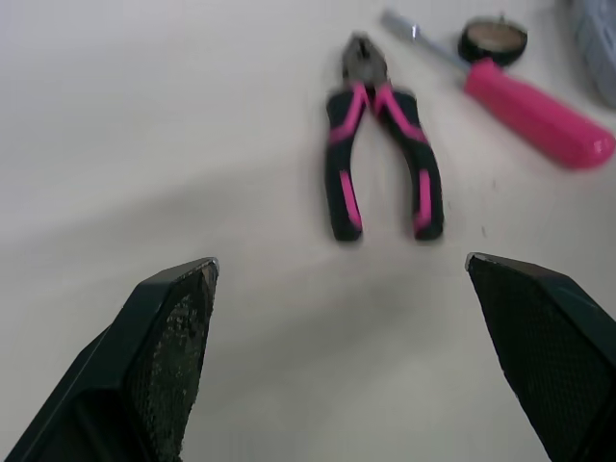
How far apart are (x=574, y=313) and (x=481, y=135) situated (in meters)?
0.135

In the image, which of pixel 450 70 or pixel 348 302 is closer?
pixel 348 302

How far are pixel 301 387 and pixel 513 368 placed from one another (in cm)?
6.3

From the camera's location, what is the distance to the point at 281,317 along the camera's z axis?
13.1cm

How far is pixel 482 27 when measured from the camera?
227 millimetres

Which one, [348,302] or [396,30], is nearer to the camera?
[348,302]

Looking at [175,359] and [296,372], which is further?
[296,372]

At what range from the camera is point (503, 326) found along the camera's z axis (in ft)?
0.282

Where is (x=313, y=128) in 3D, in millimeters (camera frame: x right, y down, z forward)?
(0, -48, 179)

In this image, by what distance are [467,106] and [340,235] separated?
10.3cm

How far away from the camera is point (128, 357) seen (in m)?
0.058

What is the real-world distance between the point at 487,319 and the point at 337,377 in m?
0.052

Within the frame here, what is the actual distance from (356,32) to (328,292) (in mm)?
166

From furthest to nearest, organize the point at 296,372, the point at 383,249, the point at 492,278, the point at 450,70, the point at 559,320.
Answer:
1. the point at 450,70
2. the point at 383,249
3. the point at 296,372
4. the point at 492,278
5. the point at 559,320

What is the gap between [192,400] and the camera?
0.079m

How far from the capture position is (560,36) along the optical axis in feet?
0.739

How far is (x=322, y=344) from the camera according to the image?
12.8 cm

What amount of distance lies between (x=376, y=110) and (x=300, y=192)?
6.2cm

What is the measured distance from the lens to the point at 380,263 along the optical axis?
14.5cm

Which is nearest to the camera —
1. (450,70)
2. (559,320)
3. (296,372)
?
(559,320)

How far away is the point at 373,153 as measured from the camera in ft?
0.564

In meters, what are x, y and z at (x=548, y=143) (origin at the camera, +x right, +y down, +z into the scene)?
(0.110, -0.040, 0.176)

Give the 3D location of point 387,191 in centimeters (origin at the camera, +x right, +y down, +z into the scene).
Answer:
(3.2, -1.6, 16.3)
